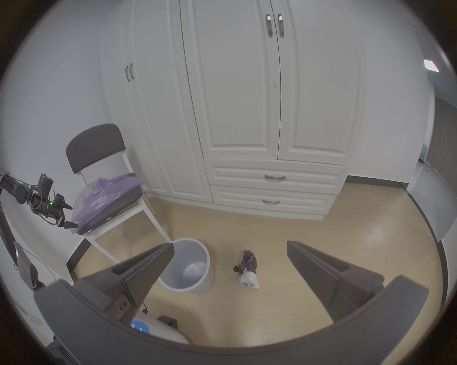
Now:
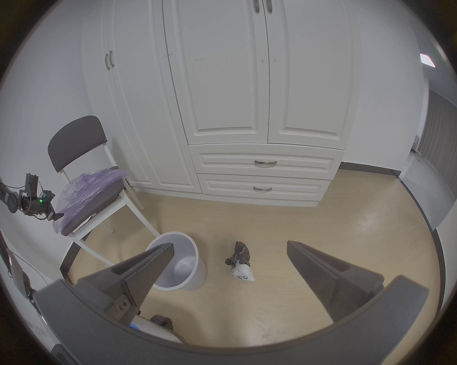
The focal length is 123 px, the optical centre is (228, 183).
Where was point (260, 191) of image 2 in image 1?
[269, 203]
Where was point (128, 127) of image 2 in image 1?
[146, 137]
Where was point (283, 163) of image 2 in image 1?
[292, 178]
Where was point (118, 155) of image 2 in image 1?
[134, 162]
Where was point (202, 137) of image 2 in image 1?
[217, 152]
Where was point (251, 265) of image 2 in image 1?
[257, 273]
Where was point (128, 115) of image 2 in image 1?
[147, 126]
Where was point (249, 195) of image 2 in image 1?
[258, 206]
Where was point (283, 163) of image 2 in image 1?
[291, 178]
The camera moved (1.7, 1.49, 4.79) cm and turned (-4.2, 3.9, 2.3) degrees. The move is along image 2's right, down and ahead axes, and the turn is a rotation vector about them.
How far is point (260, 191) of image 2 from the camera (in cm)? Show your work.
Match in image 1: (269, 203)
Lens distortion: small
Without the rotation = (269, 203) rotated by (4.2, -3.9, -2.3) degrees = (260, 192)
Disparity in y = 192 - 191 = 1 px, too small to triangulate
Depth by eye ≈ 73.1 cm
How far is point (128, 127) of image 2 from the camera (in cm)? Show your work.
Match in image 1: (146, 137)
Lens distortion: too large to triangulate
Depth by eye ≈ 59.4 cm
